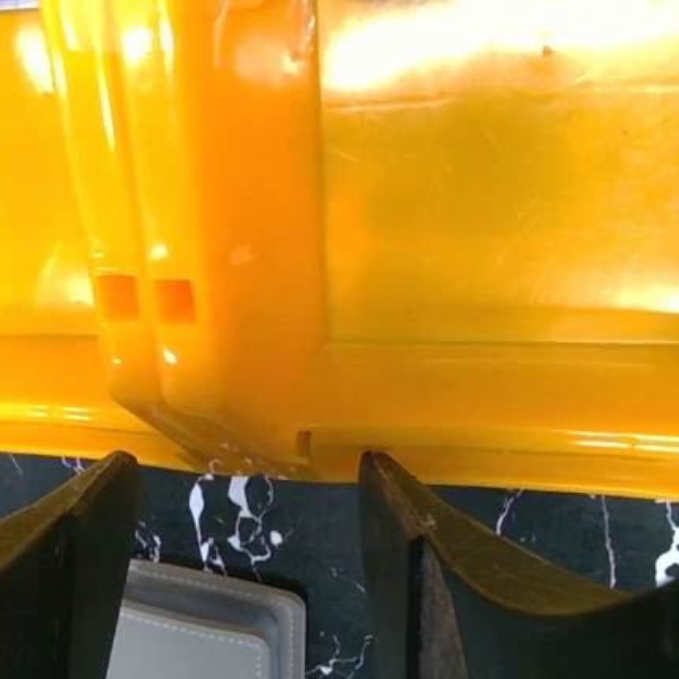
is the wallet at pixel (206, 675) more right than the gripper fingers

no

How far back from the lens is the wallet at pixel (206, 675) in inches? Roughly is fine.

8

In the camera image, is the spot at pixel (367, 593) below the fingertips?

yes

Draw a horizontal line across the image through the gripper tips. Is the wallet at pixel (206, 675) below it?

yes

